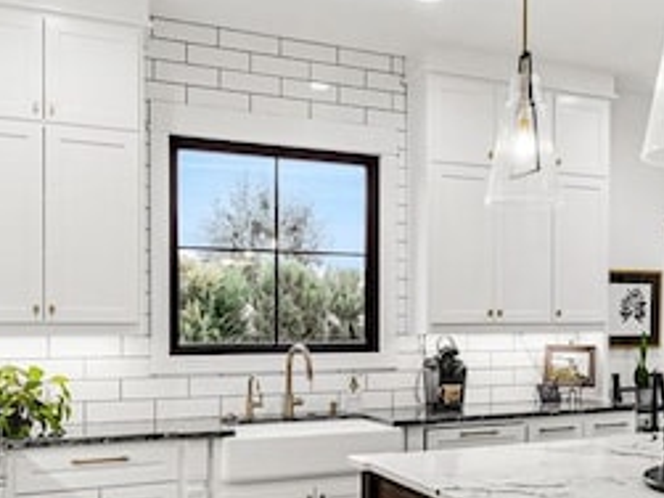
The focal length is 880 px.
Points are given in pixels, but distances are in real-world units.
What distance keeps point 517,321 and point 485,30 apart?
154 cm

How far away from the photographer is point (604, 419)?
15.5 feet

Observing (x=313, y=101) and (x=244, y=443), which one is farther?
(x=313, y=101)

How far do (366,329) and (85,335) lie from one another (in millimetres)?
1459

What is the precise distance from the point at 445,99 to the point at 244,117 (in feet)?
3.43

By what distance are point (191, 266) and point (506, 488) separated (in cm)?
270

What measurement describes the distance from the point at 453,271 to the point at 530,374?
0.92 meters

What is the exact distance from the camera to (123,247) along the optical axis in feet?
13.9

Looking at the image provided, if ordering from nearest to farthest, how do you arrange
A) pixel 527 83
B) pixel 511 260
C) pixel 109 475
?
1. pixel 527 83
2. pixel 109 475
3. pixel 511 260

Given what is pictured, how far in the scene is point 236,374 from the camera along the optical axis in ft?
15.3

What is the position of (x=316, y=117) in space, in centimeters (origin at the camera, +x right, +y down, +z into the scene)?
(-6, -68, 492)

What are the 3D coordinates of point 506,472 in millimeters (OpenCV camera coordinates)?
(525, 677, 2579)

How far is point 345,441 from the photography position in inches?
164

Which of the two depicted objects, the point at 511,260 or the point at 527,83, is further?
the point at 511,260

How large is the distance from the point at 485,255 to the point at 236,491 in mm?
1811

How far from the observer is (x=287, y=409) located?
15.2ft

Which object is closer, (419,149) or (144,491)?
(144,491)

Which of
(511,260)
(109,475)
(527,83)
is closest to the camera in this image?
(527,83)

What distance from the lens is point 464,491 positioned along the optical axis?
2.32 m

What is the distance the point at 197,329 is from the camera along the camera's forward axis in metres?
4.67

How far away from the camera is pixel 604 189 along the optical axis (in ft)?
16.5

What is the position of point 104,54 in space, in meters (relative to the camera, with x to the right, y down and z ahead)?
(-0.96, -0.84, 4.29)

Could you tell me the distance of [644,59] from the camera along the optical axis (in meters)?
4.82
